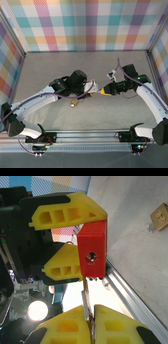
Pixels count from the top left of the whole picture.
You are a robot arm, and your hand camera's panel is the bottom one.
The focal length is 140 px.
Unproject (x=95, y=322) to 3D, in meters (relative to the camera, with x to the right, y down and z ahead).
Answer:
(0.006, 0.032, 0.069)

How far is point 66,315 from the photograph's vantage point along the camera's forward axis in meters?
0.076

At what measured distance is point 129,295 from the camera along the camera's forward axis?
0.395 metres

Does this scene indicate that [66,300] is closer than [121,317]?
No

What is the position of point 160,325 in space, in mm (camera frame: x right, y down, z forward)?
(175, 150, 303)

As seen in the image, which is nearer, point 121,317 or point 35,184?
point 121,317

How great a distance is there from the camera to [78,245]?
0.103m

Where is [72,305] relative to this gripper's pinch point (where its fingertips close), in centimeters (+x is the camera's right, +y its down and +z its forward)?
(-6.9, 23.1, 70.9)

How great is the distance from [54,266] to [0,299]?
0.176 ft

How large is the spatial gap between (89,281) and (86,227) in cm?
52.6

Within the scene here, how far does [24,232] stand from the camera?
136mm

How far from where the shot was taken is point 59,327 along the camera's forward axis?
6.8 centimetres

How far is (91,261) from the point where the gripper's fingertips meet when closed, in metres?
0.038

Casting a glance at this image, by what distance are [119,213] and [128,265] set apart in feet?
0.577

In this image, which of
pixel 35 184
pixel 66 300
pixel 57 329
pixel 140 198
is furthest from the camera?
pixel 66 300

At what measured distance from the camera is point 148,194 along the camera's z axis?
344 mm

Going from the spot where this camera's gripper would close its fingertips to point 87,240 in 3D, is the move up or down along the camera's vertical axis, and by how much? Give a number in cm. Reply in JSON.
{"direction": "up", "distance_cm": 4.9}

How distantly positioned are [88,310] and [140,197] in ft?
1.251

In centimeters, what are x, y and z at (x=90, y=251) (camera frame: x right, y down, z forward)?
(0.5, -0.7, 10.4)

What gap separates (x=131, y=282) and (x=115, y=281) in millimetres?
76

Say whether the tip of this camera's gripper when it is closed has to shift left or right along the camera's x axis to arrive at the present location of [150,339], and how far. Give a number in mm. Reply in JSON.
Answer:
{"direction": "right", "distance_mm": 22}

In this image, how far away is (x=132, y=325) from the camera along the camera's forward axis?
6.3 cm

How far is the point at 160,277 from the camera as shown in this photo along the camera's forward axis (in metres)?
0.309

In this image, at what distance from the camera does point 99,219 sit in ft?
0.393

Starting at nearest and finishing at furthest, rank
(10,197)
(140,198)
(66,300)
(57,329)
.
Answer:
1. (57,329)
2. (10,197)
3. (140,198)
4. (66,300)

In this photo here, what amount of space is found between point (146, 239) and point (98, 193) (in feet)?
1.095

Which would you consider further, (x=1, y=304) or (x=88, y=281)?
(x=88, y=281)
